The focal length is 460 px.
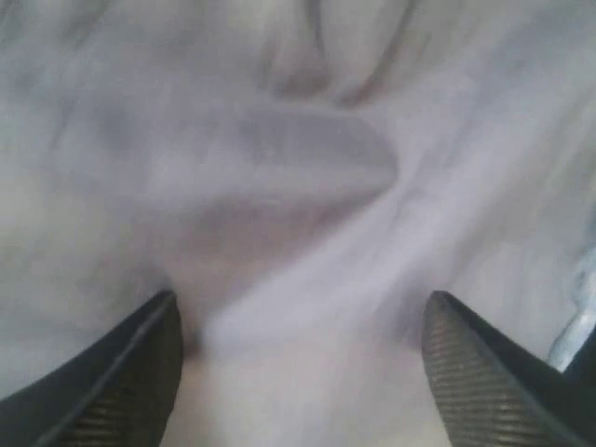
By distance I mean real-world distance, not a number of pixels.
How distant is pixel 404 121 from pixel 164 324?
0.08 metres

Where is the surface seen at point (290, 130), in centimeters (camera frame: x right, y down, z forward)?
(-0.2, -1.8, 11.4)

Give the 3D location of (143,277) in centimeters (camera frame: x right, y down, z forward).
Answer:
(-3.8, 1.8, 11.3)

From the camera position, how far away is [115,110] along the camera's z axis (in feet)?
0.33

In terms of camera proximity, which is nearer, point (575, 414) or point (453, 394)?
point (575, 414)

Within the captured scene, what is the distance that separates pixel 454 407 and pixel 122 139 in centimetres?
9.3

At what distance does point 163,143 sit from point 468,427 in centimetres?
8.8

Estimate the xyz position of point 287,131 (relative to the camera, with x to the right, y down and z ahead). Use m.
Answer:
(-0.002, -0.018, 0.113)

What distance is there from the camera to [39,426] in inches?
2.49

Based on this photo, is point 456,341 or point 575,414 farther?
point 456,341

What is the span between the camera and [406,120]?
125mm

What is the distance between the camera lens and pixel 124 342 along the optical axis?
9.0 cm

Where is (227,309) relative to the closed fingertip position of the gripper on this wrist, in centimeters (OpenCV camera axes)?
(-2.0, -0.3, 0.4)

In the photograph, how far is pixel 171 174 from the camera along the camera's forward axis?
0.341 feet

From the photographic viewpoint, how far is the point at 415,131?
0.13m

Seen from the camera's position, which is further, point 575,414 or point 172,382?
point 172,382

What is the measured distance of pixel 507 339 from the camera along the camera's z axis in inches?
3.60

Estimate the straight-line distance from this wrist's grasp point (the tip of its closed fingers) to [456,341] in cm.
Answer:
3.9

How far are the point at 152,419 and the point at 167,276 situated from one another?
32 mm

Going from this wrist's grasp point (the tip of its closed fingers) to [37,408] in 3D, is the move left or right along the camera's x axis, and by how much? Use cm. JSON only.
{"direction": "left", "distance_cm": 4.0}

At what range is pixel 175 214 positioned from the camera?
10.7 centimetres

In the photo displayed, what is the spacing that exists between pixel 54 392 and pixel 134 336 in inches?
0.79

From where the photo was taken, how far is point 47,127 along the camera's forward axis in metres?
0.10
